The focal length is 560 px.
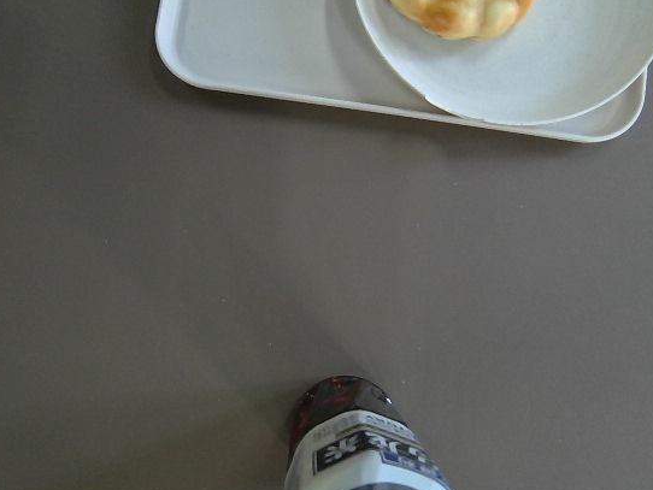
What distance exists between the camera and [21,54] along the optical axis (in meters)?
0.352

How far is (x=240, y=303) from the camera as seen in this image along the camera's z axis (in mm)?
343

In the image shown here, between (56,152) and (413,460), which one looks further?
(56,152)

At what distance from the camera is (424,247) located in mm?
349

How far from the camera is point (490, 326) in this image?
34.6 cm

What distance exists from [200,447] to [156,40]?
251mm

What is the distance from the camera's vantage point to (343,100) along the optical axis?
35.5 cm

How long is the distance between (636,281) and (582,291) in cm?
3.5

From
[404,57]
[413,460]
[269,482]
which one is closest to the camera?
[413,460]

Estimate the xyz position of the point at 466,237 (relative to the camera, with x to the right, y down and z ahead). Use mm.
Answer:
(88, -5, 350)

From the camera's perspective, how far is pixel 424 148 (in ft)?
1.163

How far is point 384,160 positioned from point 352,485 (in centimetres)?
21.4

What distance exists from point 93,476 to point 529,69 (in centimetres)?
36.9

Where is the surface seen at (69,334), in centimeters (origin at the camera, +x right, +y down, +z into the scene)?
(-15.7, 5.5, 33.7)

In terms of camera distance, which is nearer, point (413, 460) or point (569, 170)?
point (413, 460)

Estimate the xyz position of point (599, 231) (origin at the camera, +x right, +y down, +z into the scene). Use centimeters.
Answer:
(17.1, -0.8, 35.3)

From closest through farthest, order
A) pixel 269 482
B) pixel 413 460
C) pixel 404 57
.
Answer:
pixel 413 460, pixel 269 482, pixel 404 57

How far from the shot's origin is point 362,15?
1.112 ft

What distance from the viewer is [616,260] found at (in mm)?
352

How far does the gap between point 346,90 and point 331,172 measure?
0.176ft

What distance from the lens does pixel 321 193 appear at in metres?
0.350

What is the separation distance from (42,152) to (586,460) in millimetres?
386
